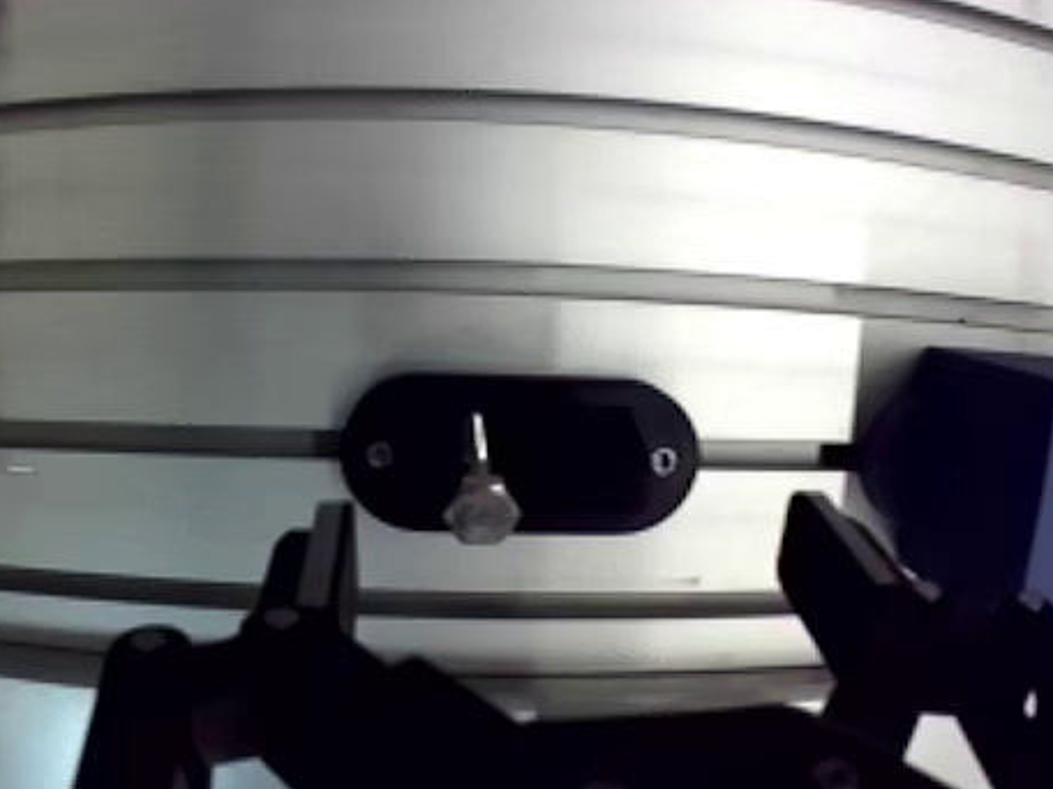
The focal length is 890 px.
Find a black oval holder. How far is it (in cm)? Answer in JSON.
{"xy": [599, 453], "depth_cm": 24.5}
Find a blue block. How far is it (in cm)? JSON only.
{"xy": [1037, 499], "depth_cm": 19.1}
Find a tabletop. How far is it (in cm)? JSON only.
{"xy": [137, 208], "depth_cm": 24.7}
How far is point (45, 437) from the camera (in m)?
0.265
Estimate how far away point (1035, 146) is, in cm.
23.8
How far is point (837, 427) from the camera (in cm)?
25.8
